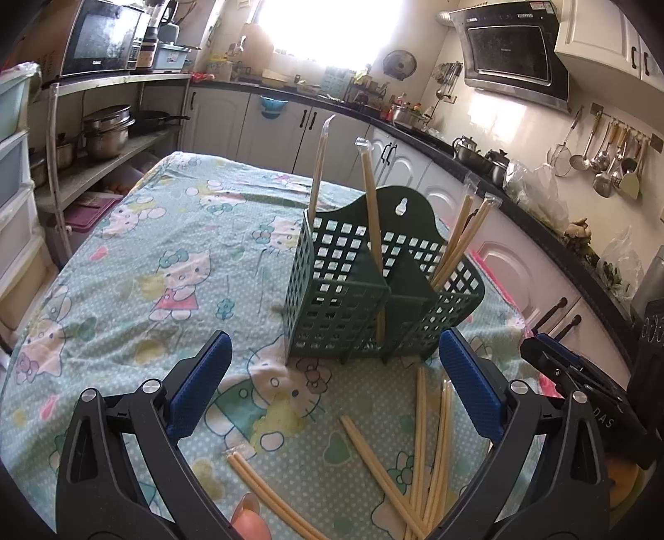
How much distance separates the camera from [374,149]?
4.831 ft

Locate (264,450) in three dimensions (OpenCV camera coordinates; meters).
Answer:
(-0.052, 0.142, 0.153)

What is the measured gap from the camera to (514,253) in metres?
0.552

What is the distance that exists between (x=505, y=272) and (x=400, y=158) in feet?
2.728

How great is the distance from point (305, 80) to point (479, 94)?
4.386 ft

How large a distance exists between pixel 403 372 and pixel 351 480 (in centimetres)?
13.6

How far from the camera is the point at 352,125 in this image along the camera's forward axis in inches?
60.68

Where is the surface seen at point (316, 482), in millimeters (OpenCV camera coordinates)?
(-12, 167, 143)

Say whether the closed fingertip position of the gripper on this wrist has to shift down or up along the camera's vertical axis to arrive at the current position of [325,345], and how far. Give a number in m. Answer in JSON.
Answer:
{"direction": "down", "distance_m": 0.038}

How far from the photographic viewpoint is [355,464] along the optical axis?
16.3 centimetres

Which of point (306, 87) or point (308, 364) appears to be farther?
point (306, 87)

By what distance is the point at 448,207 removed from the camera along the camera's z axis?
0.825 meters

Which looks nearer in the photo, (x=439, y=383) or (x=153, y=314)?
(x=153, y=314)

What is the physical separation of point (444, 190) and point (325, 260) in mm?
786

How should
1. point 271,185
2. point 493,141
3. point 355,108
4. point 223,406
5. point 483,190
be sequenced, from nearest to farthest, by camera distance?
1. point 223,406
2. point 271,185
3. point 483,190
4. point 493,141
5. point 355,108

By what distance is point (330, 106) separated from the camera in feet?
4.714

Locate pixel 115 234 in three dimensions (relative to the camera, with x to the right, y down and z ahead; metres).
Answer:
(-0.299, -0.043, 0.258)

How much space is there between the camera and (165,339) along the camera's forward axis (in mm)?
195

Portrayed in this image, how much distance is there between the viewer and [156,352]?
182mm

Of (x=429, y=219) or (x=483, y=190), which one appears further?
(x=483, y=190)

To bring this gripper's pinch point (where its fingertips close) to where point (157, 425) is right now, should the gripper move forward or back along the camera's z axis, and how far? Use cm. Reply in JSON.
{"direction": "back", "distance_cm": 8.5}

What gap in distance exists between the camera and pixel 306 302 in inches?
7.21

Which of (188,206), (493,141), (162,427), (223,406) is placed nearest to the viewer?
(162,427)

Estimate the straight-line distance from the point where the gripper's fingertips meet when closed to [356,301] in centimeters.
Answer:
6.3

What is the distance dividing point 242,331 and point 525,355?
25.0 cm

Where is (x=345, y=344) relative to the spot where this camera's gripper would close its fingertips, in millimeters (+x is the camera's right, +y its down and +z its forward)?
(13, 40, 102)

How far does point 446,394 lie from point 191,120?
1.847m
